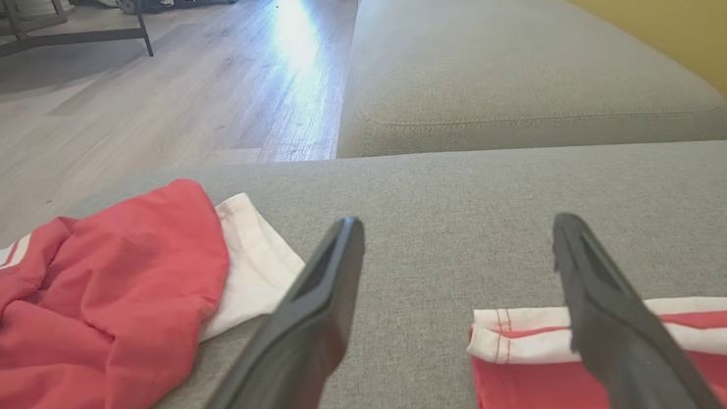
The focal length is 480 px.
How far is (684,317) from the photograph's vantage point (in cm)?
20.7

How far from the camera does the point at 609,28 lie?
880 millimetres

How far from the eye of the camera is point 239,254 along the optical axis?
1.070 feet

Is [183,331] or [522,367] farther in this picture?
[183,331]

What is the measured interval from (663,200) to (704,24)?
57.4 cm

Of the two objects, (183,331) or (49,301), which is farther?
(49,301)

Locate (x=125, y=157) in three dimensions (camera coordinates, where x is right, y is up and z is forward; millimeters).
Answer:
(-604, 123, 1352)

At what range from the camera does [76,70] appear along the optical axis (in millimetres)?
2055

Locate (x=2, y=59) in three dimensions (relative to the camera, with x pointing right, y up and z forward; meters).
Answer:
(-1.501, 0.614, 2.238)

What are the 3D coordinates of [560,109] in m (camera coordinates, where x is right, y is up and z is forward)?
(0.256, 0.124, 0.587)

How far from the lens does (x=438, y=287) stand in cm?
27.8

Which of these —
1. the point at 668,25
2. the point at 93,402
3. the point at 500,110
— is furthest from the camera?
the point at 668,25

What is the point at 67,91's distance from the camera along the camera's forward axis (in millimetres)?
1834

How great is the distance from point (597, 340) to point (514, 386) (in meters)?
0.151

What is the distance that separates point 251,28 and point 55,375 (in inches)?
98.44

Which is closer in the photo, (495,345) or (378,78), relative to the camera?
(495,345)

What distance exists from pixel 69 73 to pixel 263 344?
2.285 metres

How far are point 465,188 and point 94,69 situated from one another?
2.077 meters

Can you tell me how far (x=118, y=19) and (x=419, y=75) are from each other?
9.014 ft

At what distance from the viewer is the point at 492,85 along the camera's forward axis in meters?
0.627

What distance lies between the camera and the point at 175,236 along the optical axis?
333mm

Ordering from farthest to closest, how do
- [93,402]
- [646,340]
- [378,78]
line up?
1. [378,78]
2. [93,402]
3. [646,340]

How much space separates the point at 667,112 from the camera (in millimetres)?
576
